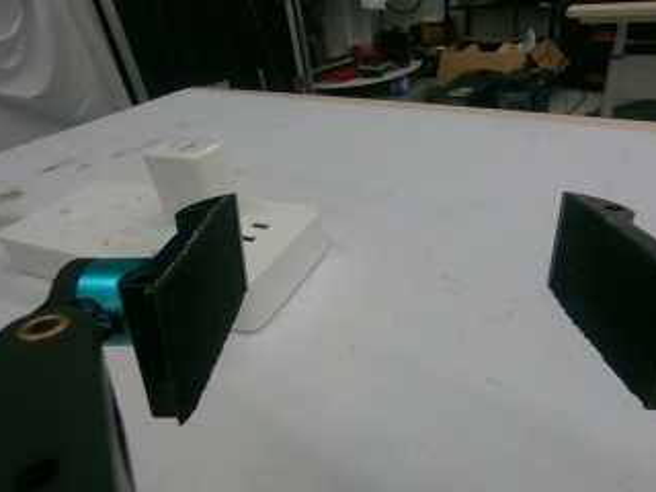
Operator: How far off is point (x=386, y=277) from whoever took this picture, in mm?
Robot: 258 mm
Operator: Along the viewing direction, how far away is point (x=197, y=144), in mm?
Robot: 262 mm
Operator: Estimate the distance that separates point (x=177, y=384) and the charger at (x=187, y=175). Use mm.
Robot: 195 mm
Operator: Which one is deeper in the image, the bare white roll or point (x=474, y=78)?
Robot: I can't tell, because I don't see any bare white roll.
